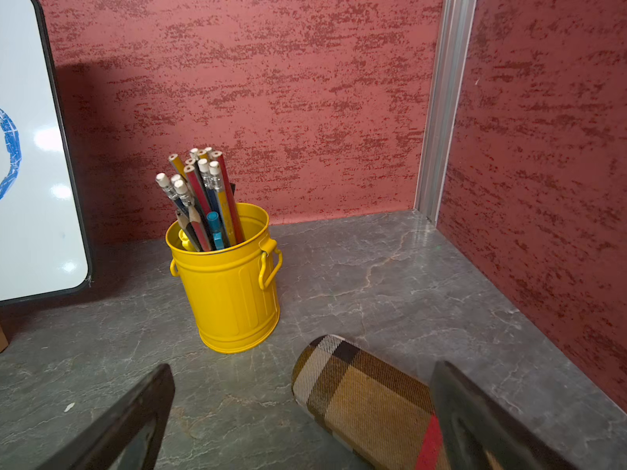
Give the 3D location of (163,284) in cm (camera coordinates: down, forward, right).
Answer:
(6.3, 35.5, -20.9)

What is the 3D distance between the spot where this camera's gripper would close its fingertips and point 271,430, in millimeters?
148

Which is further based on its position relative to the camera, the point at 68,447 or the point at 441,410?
the point at 441,410

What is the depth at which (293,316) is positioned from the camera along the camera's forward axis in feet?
0.987

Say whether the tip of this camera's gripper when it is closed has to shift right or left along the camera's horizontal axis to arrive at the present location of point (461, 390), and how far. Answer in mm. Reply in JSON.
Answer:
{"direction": "right", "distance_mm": 49}

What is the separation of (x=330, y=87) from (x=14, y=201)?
0.416 meters

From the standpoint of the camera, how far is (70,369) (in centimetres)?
25.3

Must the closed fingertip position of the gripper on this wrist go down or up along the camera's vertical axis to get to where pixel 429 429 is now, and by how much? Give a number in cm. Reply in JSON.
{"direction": "down", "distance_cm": 6.4}

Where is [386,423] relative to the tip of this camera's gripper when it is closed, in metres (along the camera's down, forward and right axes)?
(0.066, 0.082, 0.052)

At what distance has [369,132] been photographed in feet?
1.503

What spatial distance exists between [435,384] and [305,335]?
197mm

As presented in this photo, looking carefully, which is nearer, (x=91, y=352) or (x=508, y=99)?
(x=91, y=352)

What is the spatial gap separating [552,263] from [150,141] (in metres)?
0.565

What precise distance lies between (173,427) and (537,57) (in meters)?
0.491

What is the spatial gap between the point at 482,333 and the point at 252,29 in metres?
0.453

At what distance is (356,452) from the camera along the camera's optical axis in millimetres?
183

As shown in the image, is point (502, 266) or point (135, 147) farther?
point (135, 147)

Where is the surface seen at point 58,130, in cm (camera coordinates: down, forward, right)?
(-10.2, 25.7, -26.6)

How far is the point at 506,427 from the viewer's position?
0.228 ft

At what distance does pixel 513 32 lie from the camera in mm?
321

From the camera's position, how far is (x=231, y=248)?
0.210 metres

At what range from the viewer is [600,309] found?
0.880ft

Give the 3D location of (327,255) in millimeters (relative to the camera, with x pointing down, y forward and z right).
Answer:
(28, 395, 19)

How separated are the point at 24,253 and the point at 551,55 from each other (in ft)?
1.906

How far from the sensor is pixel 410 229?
1.446ft

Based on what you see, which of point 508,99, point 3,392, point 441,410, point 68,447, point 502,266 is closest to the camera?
point 68,447

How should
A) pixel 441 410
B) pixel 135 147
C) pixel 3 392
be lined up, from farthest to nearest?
pixel 135 147
pixel 3 392
pixel 441 410
